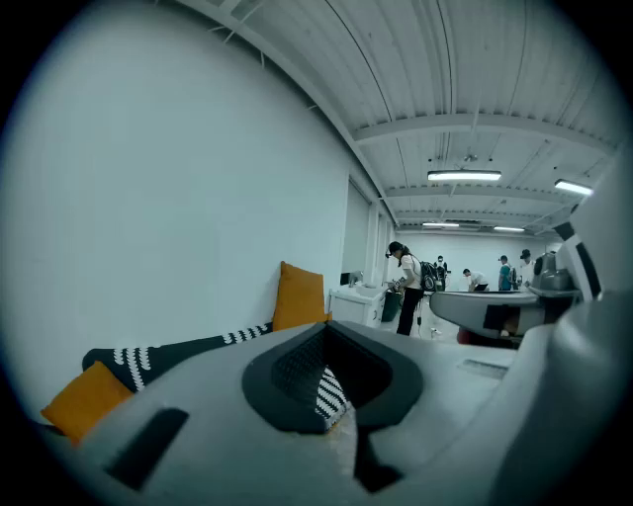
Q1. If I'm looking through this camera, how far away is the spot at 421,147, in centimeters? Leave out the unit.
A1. 166.9

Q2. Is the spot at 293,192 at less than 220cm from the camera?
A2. yes

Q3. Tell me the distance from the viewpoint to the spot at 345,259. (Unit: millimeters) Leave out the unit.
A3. 2463

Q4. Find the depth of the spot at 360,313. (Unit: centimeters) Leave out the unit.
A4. 150.8

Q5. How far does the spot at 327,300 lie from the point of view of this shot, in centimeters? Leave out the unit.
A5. 169.1

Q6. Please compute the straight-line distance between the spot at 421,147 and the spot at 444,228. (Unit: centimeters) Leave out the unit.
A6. 404.5

